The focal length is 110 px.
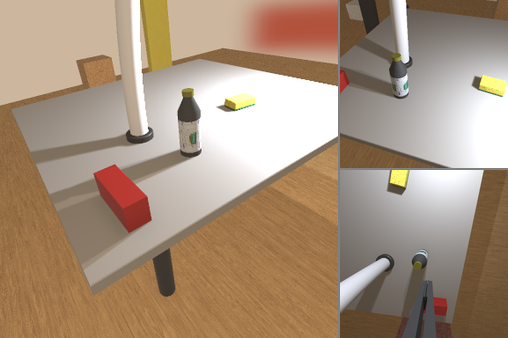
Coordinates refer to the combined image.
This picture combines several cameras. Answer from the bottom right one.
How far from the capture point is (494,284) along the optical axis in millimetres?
1534

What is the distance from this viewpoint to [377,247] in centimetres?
59.4

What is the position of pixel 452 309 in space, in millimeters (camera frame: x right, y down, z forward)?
(159, 312, 636)

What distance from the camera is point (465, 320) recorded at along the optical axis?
1698 millimetres

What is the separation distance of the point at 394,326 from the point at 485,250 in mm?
1784

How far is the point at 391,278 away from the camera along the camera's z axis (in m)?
0.626

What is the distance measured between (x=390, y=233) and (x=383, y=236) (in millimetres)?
37

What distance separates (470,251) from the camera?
4.805ft

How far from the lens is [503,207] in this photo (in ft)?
4.308

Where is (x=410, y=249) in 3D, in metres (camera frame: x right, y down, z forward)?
(-0.067, -0.021, 0.582)

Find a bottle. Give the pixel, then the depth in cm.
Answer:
(420, 259), 43.2 cm

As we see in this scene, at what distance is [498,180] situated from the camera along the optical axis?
125.7cm

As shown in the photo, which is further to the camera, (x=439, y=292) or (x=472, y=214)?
(x=439, y=292)

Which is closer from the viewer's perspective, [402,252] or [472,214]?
[472,214]

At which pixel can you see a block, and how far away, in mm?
(439, 306), 563 mm

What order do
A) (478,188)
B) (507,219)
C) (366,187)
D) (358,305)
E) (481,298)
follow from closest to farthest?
(478,188), (366,187), (358,305), (507,219), (481,298)

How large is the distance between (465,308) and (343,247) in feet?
5.525

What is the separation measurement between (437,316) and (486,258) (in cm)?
114.3

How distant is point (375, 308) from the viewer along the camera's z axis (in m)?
0.678

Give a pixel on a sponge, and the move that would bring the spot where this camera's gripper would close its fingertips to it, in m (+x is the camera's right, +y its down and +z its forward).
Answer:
(399,178), offset (-0.106, -0.359, 0.326)
